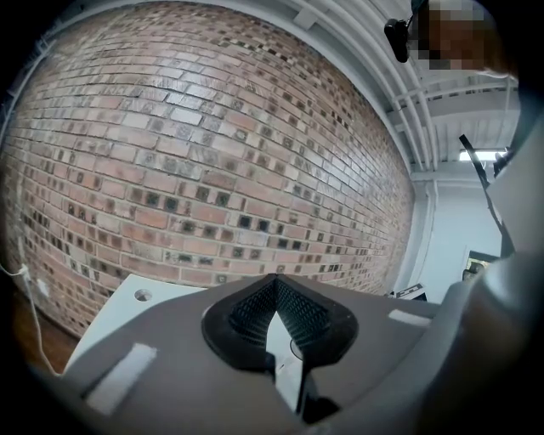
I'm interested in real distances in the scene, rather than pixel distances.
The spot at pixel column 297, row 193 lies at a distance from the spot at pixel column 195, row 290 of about 22.7 inches.
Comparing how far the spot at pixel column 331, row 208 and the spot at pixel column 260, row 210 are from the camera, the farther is the spot at pixel column 331, row 208.
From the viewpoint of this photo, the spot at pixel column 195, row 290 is 15.6 inches away.
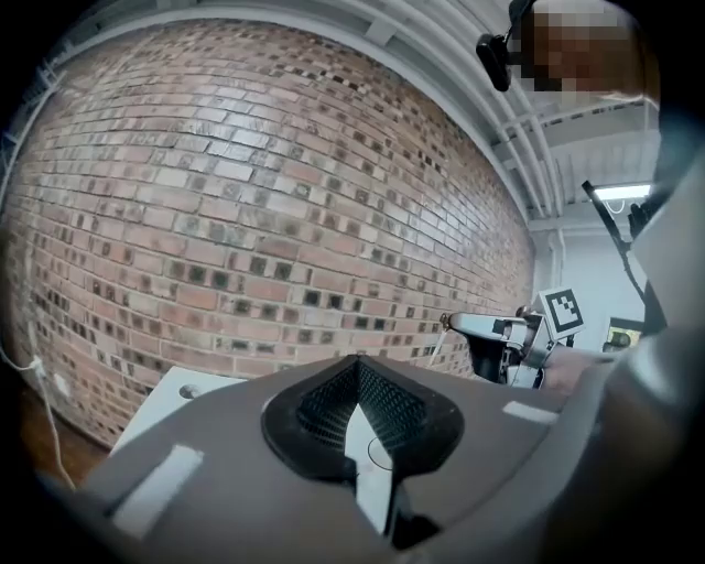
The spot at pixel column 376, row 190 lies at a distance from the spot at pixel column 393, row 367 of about 23.4 inches.
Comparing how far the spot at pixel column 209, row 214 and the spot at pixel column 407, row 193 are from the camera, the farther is the spot at pixel column 407, row 193.
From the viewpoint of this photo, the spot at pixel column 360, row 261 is 21.5 inches away.
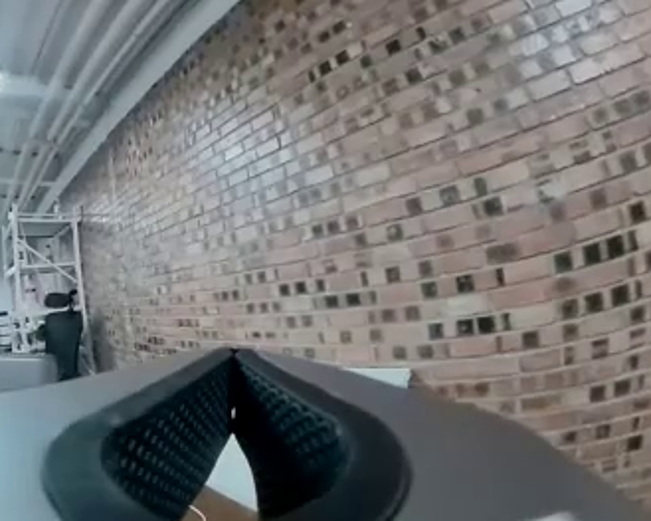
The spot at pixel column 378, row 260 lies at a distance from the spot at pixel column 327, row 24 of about 33.1 inches.
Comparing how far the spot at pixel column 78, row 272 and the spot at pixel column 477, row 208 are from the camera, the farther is the spot at pixel column 78, row 272.
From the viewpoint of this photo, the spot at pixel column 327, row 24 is 35.1 inches away.
